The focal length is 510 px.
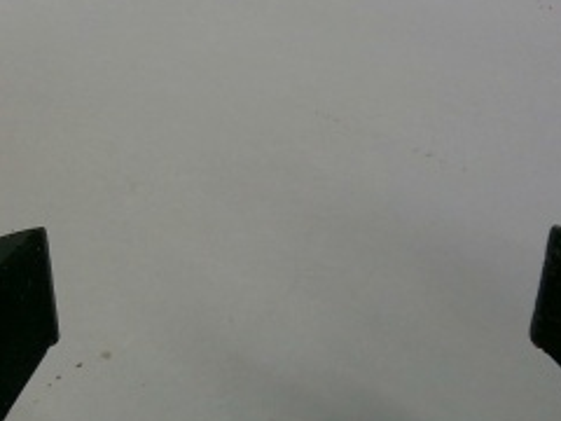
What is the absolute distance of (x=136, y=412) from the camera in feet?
0.45

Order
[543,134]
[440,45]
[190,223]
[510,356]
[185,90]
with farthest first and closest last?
[440,45], [185,90], [543,134], [190,223], [510,356]

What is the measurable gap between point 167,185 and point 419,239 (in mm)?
96

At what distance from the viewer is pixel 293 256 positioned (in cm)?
17.3

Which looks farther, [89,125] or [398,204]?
[89,125]

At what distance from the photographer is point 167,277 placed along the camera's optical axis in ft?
0.55

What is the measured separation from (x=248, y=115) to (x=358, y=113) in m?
0.05

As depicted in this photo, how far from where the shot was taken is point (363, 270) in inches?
6.64

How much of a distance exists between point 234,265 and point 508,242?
0.09m

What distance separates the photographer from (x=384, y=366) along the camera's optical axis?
146 millimetres

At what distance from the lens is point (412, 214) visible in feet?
0.61

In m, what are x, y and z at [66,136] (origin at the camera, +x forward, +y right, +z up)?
(0.220, -0.095, 0.033)

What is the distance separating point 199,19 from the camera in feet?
0.95

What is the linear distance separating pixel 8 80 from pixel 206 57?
0.339ft

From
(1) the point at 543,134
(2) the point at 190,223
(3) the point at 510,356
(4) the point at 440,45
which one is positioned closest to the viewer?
(3) the point at 510,356

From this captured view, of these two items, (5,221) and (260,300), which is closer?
(260,300)

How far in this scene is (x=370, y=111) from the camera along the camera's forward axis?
0.23m

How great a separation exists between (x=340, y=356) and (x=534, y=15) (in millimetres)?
233

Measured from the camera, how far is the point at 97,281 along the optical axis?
0.17m

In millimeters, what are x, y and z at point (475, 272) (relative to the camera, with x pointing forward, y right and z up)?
(167, 62, -20)

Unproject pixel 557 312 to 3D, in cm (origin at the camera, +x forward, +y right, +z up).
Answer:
(9.2, 4.9, -1.8)

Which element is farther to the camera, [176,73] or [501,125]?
[176,73]
